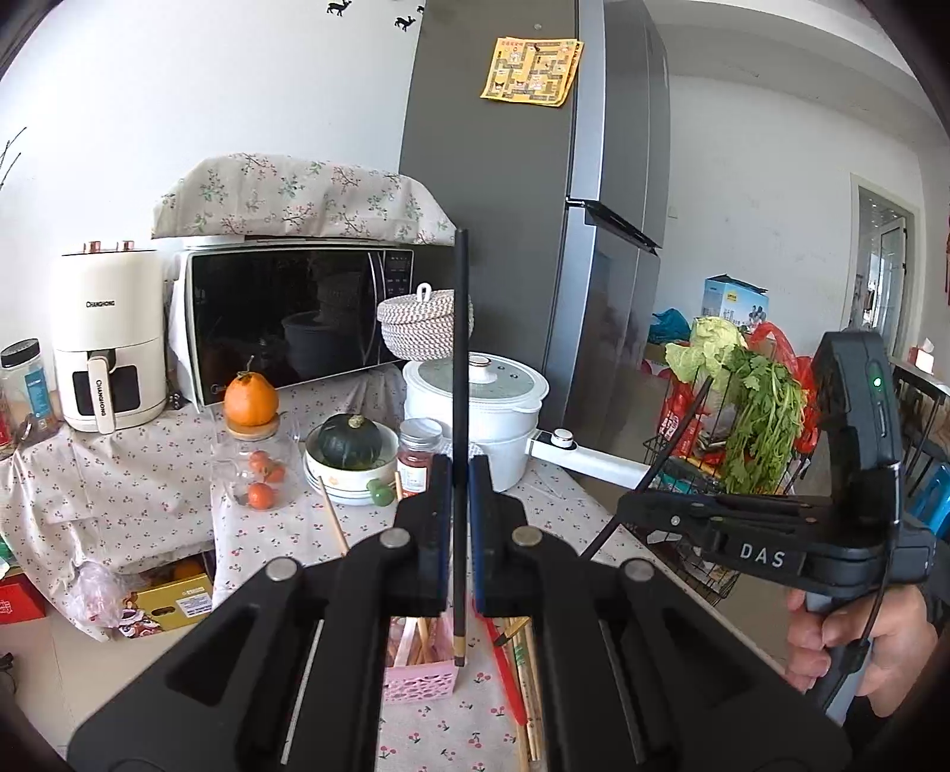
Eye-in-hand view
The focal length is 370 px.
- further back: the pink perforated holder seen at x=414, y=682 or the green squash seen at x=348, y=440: green squash
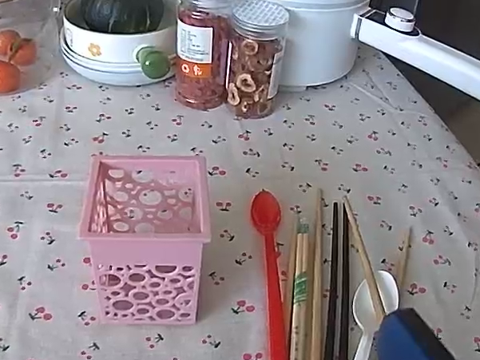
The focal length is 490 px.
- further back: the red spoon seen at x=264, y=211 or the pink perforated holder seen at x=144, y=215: red spoon
